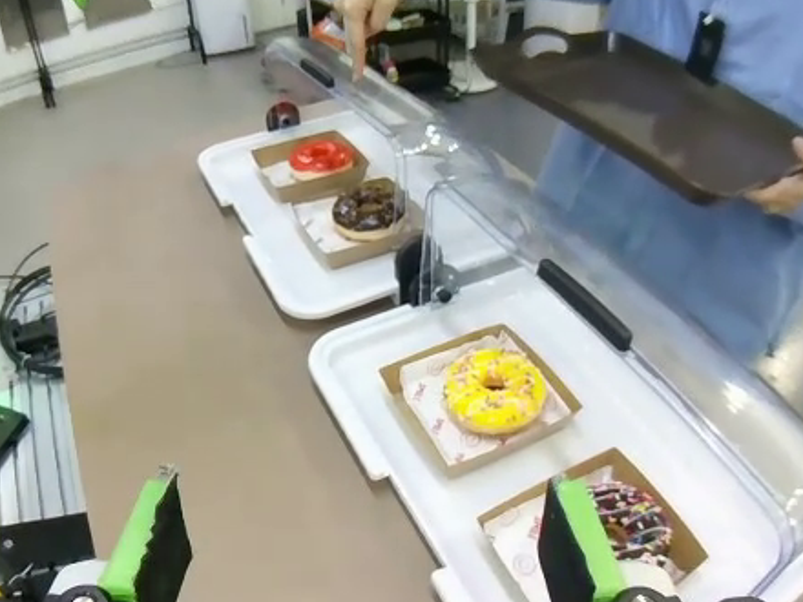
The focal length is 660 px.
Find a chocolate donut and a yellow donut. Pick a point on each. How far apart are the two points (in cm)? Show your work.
Chocolate donut: pixel (369, 210), depth ≈ 82.7 cm
Yellow donut: pixel (495, 391), depth ≈ 58.0 cm
Difference in the image plane ≈ 22.3 cm
Depth difference = 82.7 - 58.0 = 24.7 cm
Total distance = sqrt(difference in the image plane^2 + depth difference^2) = sqrt(22.3^2 + 24.7^2) = 33.3 cm
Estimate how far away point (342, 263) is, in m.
0.779
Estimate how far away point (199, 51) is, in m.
4.249
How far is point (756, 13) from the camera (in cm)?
49.6
